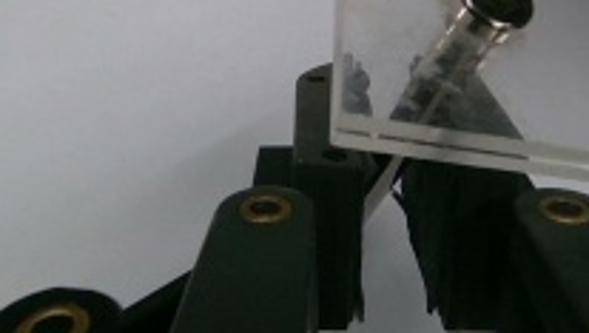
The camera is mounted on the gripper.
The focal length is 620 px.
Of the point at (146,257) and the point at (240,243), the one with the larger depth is the point at (146,257).
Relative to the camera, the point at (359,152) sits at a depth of 8cm.
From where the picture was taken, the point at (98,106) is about 14cm away.
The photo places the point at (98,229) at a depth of 13cm.
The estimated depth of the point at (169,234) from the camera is 13cm.
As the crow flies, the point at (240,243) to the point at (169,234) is 6cm.
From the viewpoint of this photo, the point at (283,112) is 14cm away.
